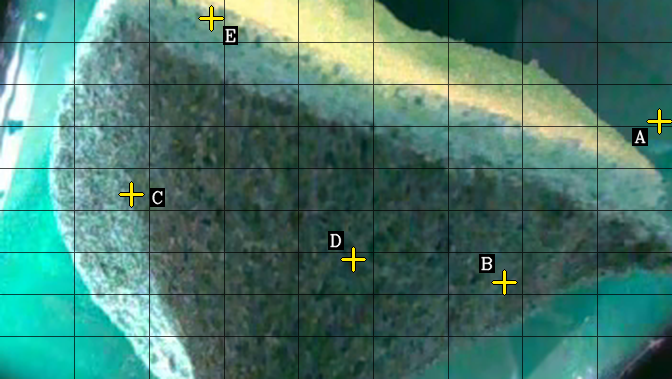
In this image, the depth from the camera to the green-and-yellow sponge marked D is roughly 2.6 inches.
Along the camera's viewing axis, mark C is 2.8 inches out.
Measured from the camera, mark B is 2.8 inches away.
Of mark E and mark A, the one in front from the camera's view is mark E.
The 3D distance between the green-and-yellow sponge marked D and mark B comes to 0.7 inches.
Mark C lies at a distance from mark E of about 0.9 inches.
